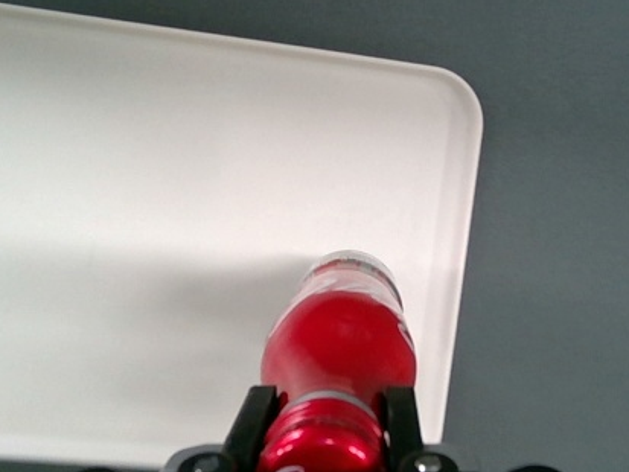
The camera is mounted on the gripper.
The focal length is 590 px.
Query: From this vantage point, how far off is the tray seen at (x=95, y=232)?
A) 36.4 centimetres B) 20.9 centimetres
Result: A)
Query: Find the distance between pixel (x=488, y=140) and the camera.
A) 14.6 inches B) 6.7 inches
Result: A)
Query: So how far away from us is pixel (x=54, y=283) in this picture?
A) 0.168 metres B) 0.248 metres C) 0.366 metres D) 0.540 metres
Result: C)
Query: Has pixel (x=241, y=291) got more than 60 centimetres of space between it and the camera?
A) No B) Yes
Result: A)
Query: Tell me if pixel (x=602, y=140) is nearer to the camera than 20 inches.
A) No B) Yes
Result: B)
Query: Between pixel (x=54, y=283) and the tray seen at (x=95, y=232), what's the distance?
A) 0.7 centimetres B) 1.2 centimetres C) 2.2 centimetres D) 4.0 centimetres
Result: D)
